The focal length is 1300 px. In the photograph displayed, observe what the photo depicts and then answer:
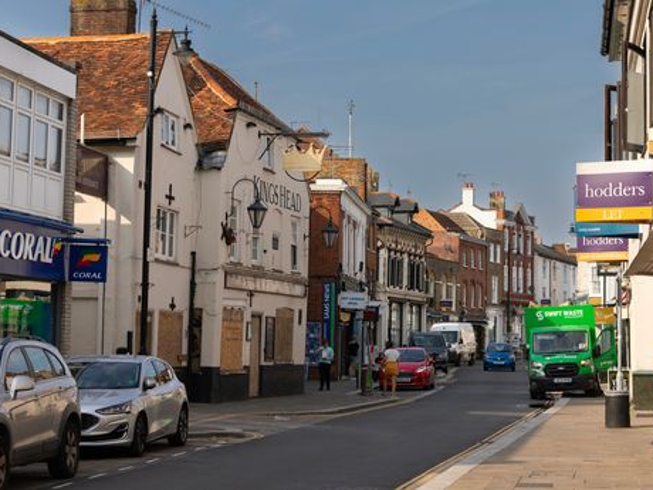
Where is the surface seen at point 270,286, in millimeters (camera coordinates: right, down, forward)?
(-1804, 1324, 41813)

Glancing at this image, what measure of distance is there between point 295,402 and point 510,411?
6132mm

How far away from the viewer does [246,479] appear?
55.9 ft

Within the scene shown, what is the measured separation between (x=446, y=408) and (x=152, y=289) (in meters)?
9.09

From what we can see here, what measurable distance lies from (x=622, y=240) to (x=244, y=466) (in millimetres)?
13981

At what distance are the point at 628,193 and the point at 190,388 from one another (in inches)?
881

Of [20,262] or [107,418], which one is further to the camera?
[20,262]

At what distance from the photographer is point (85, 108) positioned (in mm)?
34566

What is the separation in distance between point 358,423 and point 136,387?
9.54 m

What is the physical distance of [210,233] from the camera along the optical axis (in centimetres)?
3744

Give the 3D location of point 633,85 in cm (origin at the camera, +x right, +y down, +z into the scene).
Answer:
(464, -240, 1962)

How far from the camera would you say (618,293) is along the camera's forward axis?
143ft

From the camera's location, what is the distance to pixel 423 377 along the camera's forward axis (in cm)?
4915

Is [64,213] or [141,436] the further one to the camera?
[64,213]

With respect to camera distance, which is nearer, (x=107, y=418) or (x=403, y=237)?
(x=107, y=418)

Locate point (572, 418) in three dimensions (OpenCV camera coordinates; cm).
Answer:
(593, 417, 3128)

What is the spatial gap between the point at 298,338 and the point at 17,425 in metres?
29.8

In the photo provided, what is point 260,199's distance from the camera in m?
40.1

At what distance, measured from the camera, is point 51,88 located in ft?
93.3

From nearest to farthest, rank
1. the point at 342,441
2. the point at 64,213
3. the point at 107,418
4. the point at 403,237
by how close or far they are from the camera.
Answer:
1. the point at 107,418
2. the point at 342,441
3. the point at 64,213
4. the point at 403,237

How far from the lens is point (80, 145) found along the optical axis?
32.3m

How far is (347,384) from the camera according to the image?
52.8 metres

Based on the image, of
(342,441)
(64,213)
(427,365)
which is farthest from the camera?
(427,365)
